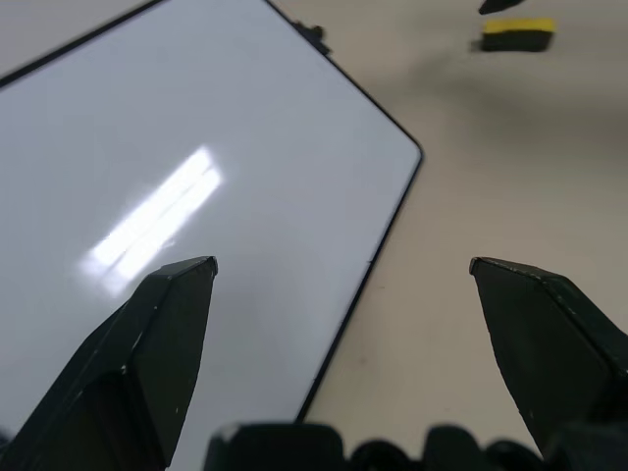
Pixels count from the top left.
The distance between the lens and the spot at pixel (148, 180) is 18 cm.
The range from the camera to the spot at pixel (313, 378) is 18 cm.
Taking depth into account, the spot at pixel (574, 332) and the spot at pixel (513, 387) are 2 cm apart.
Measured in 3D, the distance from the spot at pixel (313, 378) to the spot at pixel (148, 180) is 12 cm.
